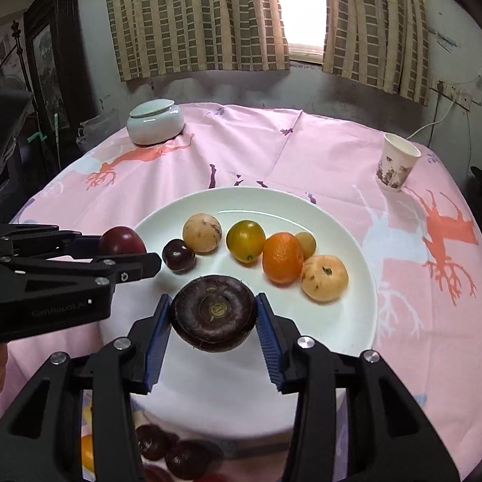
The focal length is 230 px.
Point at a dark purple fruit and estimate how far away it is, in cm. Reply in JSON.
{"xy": [213, 312], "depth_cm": 10.8}
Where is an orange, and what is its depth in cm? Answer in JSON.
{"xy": [283, 250], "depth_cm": 19.1}
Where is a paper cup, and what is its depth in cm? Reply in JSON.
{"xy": [400, 156], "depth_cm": 24.0}
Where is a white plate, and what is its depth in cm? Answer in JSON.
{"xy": [225, 395], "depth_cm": 15.1}
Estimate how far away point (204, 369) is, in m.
0.168
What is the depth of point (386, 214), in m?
0.259
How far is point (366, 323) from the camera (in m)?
0.150
